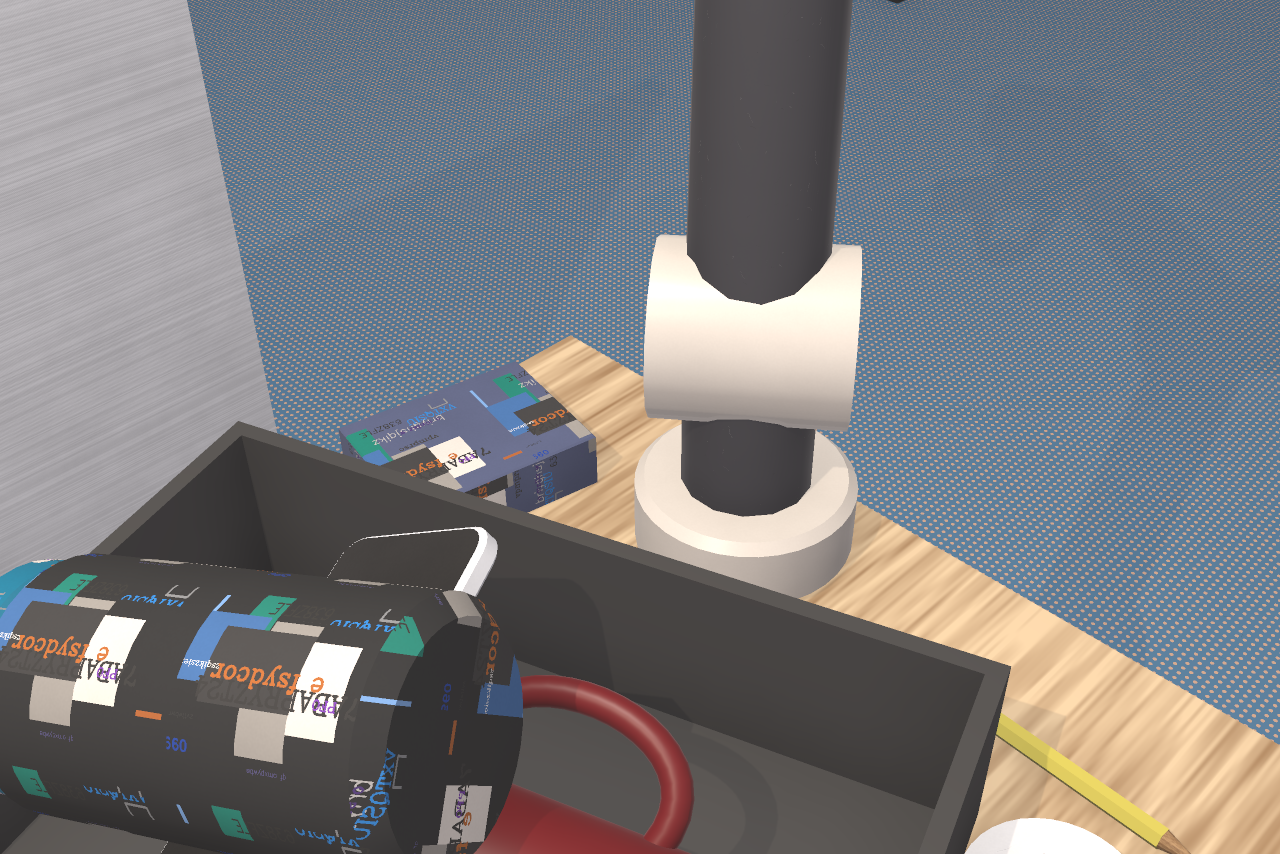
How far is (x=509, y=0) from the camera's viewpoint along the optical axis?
276.2cm

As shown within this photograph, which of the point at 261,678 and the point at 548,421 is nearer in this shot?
the point at 261,678

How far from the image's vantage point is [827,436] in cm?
168.7

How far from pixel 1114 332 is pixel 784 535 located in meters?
1.43

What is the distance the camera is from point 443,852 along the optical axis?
36.4 cm

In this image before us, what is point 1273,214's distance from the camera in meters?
2.09

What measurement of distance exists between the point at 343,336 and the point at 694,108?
4.672 ft

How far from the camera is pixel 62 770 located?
380 millimetres

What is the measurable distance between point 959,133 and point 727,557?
1.89m

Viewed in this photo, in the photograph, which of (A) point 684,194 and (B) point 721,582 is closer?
(B) point 721,582

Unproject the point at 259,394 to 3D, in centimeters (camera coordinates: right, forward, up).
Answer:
(-28.5, 106.7, 2.4)

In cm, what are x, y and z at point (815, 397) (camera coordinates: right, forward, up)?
(6.3, 51.4, 1.1)

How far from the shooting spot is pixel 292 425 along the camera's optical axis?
171.0 cm

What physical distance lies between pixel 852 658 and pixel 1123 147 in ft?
6.55

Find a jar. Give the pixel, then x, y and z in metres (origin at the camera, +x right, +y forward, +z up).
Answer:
(255, 707), at (-0.095, 0.350, -0.069)

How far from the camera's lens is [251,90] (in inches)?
96.43

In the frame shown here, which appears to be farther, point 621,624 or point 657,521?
point 657,521

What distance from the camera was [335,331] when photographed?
186.7cm
